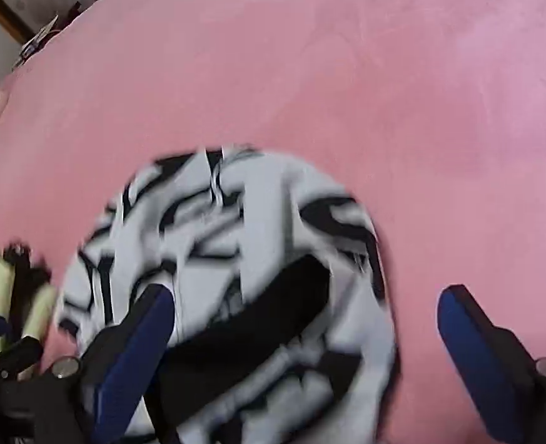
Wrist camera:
The distance between the lens and the surface at (399, 33) is 275 millimeters.
The surface at (403, 89) sits deeper in the scene than the surface at (385, 381), by 77 millimeters.
Of the surface at (406, 339) and the surface at (239, 43), the camera is closer to the surface at (406, 339).
By my estimate, the surface at (38, 253) is 420 millimeters from the camera.
The surface at (225, 27) is at a depth of 428 millimeters.
From the surface at (399, 33) to the surface at (239, 43) it is 188 millimeters.
